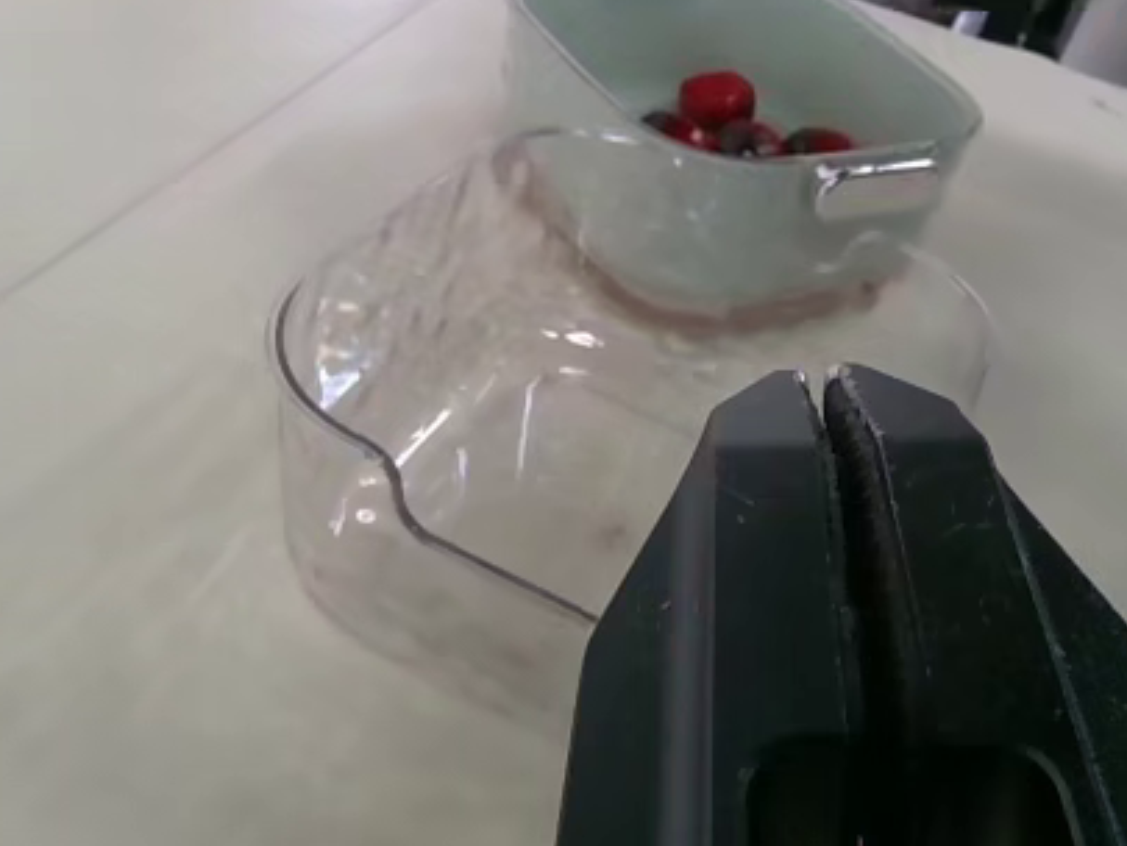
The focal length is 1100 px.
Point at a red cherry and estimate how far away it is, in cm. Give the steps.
Pixel: (710, 98)
Endpoints: (680, 100), (755, 100)
Size in the image = 755 - 680 = 75 px
Physical size: about 2.9 cm
Distance = focal length * physical size / size in the image = 1100 * 2.9 / 75 = 42.5 cm
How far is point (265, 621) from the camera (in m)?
0.256
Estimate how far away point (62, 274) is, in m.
0.331
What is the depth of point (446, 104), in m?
0.467
